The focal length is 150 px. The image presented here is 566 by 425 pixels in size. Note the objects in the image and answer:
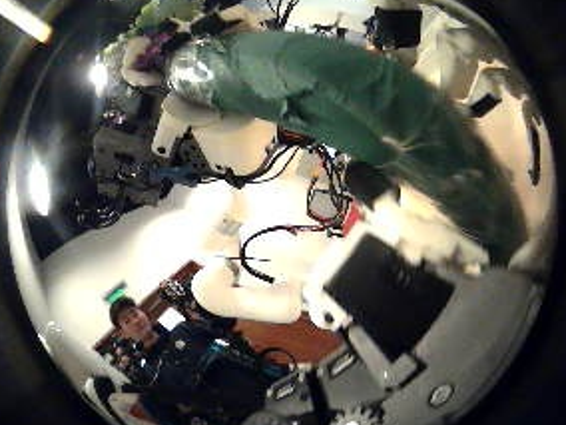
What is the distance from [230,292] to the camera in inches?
13.52

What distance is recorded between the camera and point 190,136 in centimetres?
11.5

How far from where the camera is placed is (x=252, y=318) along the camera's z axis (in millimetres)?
335

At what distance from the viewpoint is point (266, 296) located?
35.7cm

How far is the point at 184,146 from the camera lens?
0.120m
